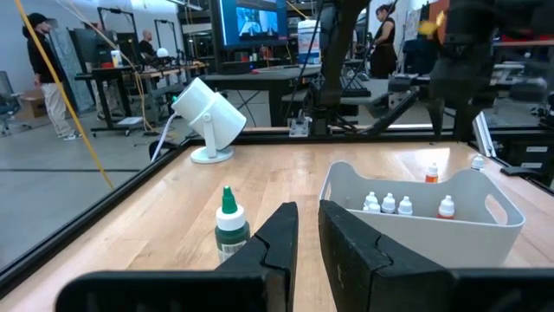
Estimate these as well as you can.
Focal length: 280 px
Tell which is farther away: the spot at pixel <74, 190> or the white bin seen at <389, 205>. -> the spot at pixel <74, 190>
Tell which is farther away: the spot at pixel <184, 226> or the green-capped bottle seen at <229, 227>. -> the spot at pixel <184, 226>
Tell which is farther away: the spot at pixel <299, 260> or the spot at pixel <78, 295>. -> the spot at pixel <299, 260>
